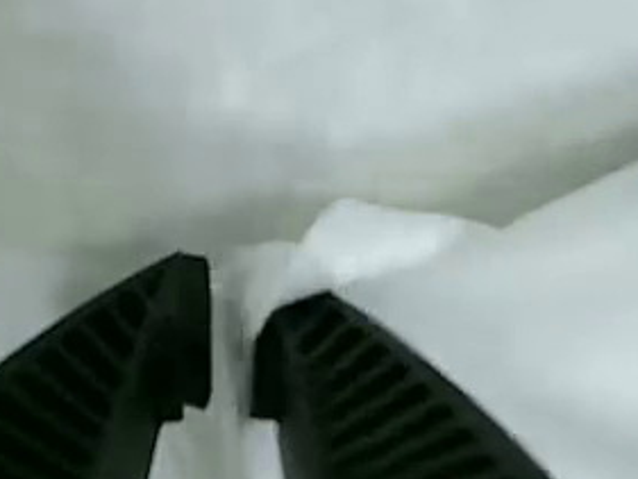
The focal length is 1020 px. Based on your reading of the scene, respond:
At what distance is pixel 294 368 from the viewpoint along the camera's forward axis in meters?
0.116

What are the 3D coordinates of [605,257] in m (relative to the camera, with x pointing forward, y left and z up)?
(0.139, -0.038, -0.002)

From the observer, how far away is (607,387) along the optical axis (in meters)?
0.156

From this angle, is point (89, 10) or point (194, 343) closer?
point (89, 10)

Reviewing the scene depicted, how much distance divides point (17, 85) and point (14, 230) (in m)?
0.021

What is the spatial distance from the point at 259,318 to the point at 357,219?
0.018 metres

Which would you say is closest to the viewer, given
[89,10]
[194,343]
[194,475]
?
[89,10]

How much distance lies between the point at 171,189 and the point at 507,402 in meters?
0.062

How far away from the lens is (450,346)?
14.5 cm

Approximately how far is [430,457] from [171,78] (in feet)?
0.161

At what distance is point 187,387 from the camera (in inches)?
5.03

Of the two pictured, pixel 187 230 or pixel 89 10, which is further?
pixel 187 230

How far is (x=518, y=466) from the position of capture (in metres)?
0.098

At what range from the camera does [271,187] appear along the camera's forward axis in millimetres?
127

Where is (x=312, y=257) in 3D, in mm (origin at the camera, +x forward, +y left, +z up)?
(132, 1, -2)

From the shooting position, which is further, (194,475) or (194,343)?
(194,475)

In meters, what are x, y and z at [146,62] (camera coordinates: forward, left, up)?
(0.112, 0.019, 0.020)

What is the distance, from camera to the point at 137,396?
111 millimetres

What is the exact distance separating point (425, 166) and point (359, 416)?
3.6 cm

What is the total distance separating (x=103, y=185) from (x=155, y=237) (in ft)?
0.036

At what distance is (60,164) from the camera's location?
12.0cm

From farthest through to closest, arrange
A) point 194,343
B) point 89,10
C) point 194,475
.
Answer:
1. point 194,475
2. point 194,343
3. point 89,10

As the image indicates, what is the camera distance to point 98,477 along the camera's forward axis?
0.097 meters
